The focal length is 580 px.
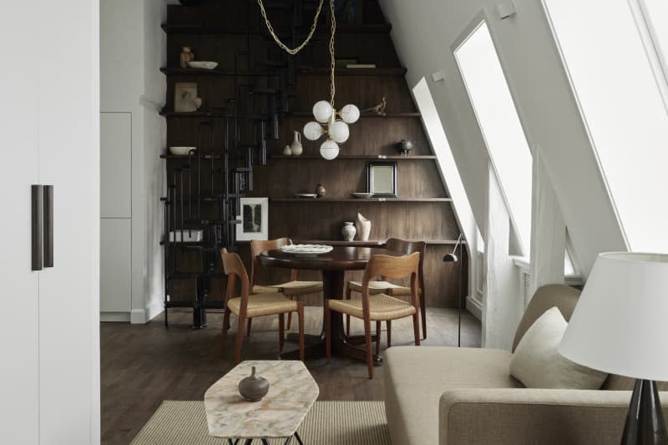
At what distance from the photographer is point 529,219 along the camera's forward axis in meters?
4.56

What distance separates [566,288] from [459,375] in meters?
0.76

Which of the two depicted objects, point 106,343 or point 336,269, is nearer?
point 336,269

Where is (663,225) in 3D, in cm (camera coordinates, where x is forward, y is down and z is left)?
(264, 2, -149)

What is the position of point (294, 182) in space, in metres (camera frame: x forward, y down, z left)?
(6.71, -0.46, 0.46)

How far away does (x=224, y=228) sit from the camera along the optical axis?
19.8 ft

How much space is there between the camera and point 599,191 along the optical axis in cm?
280

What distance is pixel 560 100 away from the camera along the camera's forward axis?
2840mm

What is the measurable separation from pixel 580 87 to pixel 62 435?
106 inches

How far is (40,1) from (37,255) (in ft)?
2.99

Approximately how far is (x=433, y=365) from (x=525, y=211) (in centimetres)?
219

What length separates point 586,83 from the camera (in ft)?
8.86

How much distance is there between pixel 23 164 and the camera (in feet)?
6.53

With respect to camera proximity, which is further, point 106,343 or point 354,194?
point 354,194

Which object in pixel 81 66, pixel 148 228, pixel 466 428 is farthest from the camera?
pixel 148 228

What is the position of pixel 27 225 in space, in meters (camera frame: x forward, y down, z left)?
(2.02, 0.01, 1.06)

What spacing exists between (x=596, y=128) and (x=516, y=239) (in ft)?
6.82

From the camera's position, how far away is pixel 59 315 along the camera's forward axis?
2258mm

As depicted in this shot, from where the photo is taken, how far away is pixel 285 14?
670cm

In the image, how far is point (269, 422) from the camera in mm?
1994

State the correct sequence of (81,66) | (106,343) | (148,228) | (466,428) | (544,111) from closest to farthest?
(466,428) < (81,66) < (544,111) < (106,343) < (148,228)

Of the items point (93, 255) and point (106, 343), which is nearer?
point (93, 255)

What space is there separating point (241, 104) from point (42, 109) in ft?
15.0
